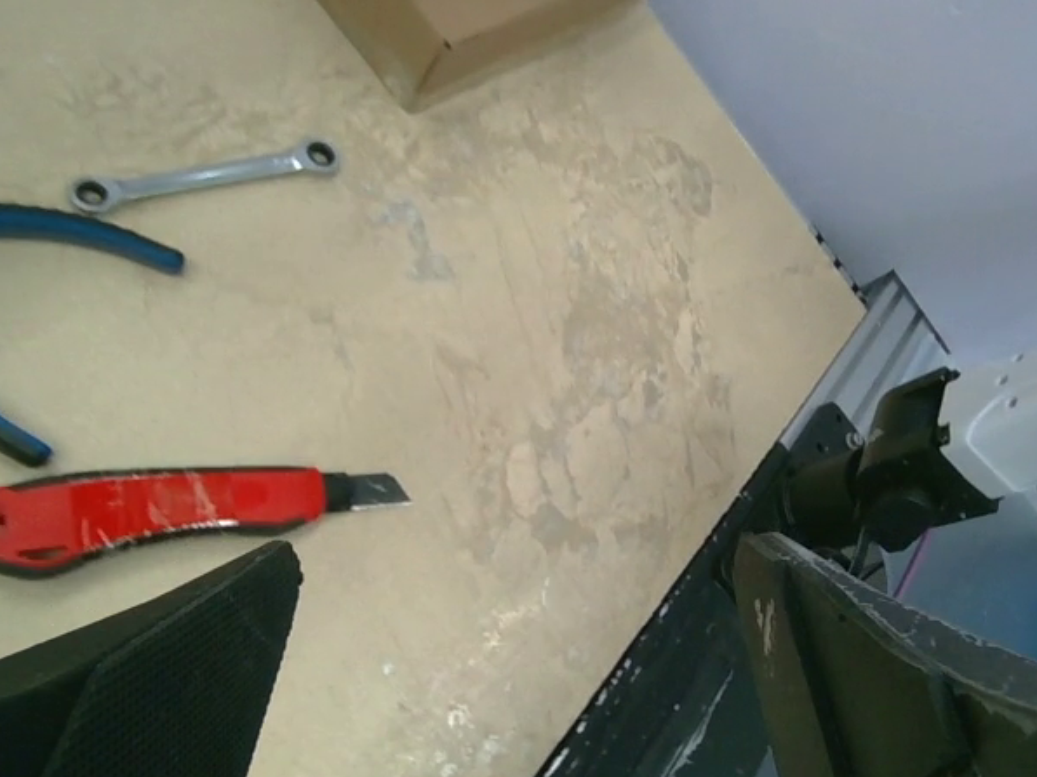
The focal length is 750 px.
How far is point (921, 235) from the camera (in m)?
0.674
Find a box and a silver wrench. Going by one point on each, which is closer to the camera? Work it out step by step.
Box: at (434, 44), depth ≈ 42.2 cm
Silver wrench: at (96, 195), depth ≈ 35.6 cm
Comparison: 35.6 < 42.2
Answer: silver wrench
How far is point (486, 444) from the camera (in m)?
0.431
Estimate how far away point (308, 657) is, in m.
0.347
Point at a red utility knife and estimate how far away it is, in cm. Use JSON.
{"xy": [35, 525], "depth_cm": 28.6}
